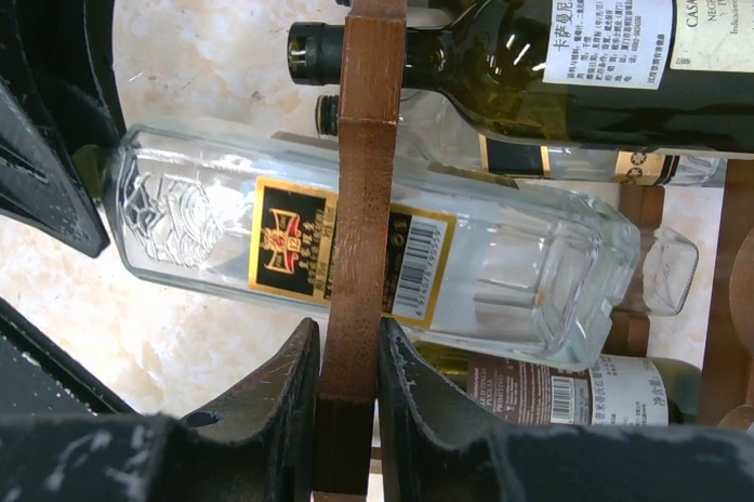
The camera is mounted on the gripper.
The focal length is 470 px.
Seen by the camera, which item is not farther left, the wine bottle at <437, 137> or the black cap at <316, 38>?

the wine bottle

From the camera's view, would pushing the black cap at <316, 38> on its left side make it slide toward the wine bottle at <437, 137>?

yes

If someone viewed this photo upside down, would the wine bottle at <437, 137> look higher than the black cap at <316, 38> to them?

yes

